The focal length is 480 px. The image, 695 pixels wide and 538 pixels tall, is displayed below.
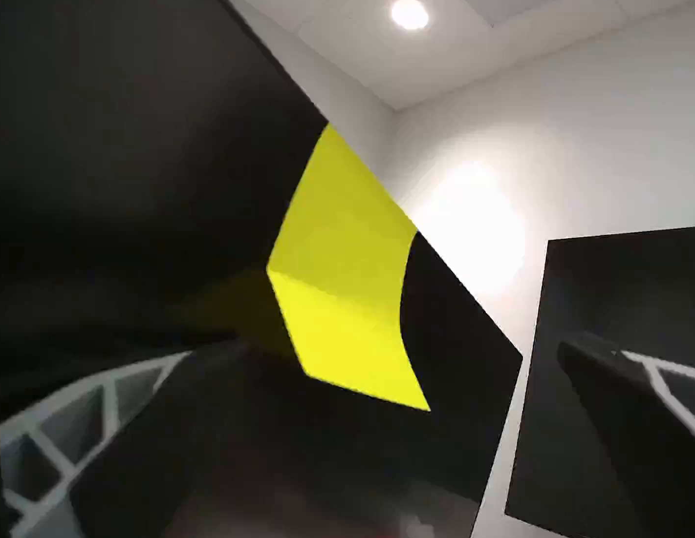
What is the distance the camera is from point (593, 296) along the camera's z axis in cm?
146.7

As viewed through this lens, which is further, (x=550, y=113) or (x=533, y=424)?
(x=550, y=113)

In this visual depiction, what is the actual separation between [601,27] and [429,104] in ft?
3.874

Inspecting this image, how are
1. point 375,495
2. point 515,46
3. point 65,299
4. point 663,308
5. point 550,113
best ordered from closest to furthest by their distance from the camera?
point 65,299 → point 375,495 → point 663,308 → point 550,113 → point 515,46

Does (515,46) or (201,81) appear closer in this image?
(201,81)

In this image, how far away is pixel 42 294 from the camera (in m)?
0.079

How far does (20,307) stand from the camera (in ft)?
0.249

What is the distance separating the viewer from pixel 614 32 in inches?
75.11

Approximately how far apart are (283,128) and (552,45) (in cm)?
255.1

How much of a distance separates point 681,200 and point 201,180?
1794 mm

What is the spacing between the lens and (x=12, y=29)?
65 millimetres

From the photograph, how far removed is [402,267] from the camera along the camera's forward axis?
18.4 centimetres

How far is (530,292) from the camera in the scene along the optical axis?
1847 millimetres

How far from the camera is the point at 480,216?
2.212 m

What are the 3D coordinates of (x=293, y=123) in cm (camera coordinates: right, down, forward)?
(-1.4, -3.6, 11.7)

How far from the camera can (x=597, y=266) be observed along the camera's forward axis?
58.53 inches

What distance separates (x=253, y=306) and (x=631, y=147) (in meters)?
1.966

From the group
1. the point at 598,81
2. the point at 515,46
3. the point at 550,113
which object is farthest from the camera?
the point at 515,46

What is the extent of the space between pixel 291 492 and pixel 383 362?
0.057 metres

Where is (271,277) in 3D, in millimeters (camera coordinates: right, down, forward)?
(-19, 2, 122)

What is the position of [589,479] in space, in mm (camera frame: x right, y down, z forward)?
(690, 625, 1297)

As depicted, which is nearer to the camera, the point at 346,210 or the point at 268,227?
the point at 268,227

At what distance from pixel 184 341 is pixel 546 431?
159.3cm
